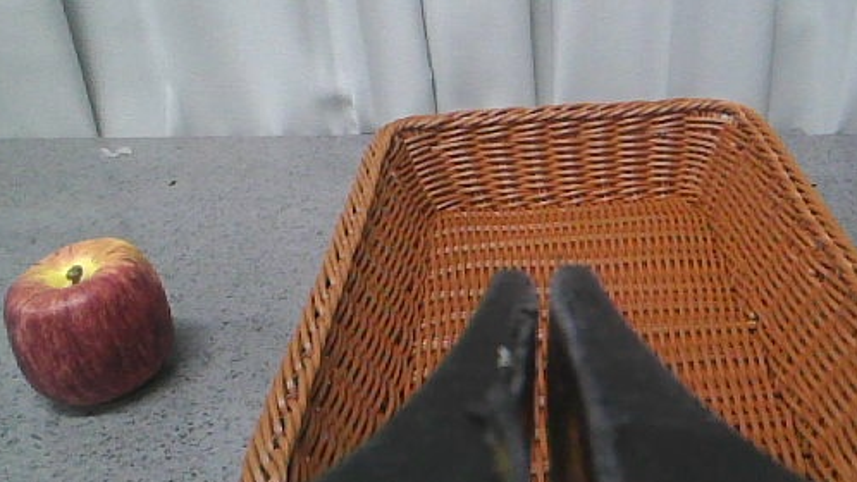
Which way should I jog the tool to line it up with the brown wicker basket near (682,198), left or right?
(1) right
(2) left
(1) right
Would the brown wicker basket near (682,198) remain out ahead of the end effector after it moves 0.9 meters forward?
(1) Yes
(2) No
(2) No
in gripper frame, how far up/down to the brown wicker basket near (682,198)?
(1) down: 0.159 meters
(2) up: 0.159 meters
(1) down: 0.159 meters
